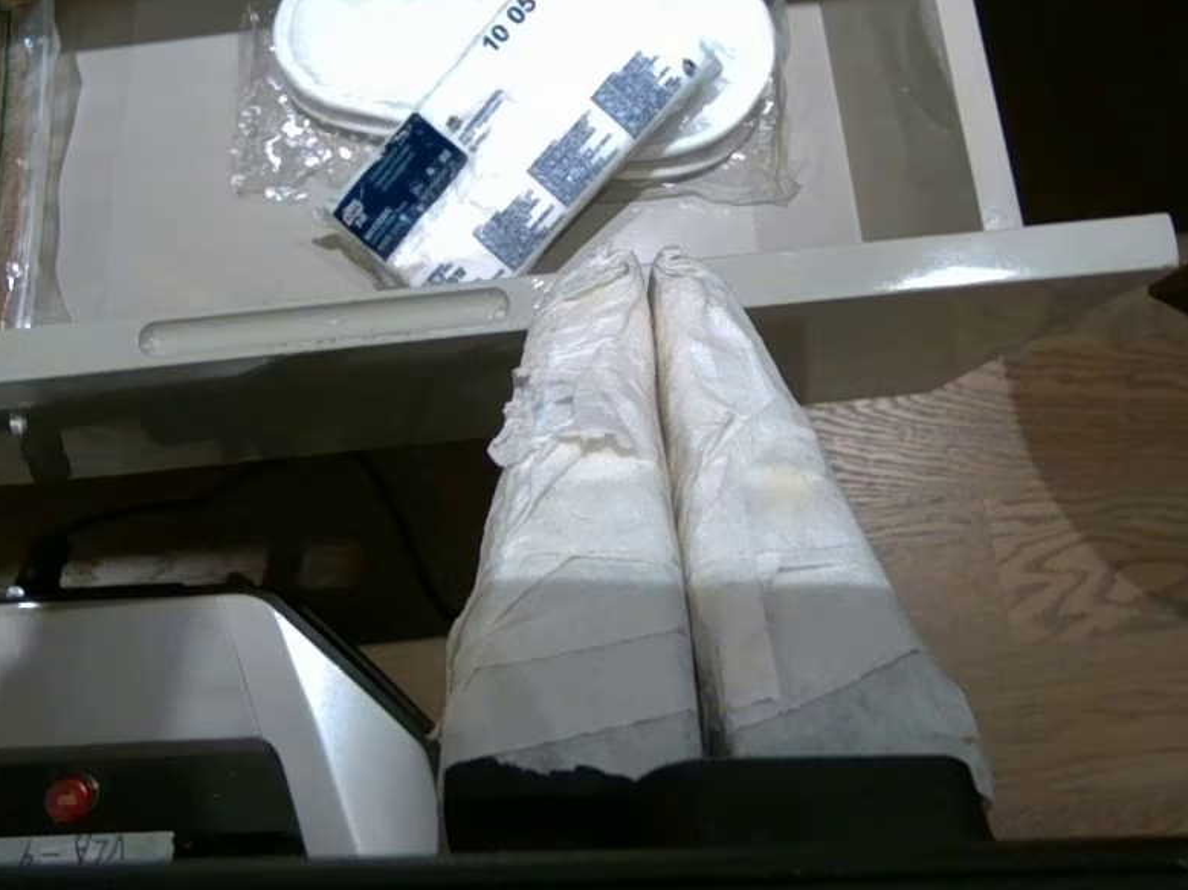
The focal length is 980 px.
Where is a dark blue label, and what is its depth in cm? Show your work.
Position in the image: (416, 167)
Edge pixels: (357, 237), (441, 134)
Apparent span = √((441 − 357)² + (237 − 134)²) = 133 px
Real span ≈ 6.5 cm
Distance from the camera = focal length × real span / apparent span = 980 × 6.5 / 133 = 47.9 cm
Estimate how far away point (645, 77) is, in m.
0.45
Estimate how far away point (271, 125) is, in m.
0.53
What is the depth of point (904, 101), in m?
0.42
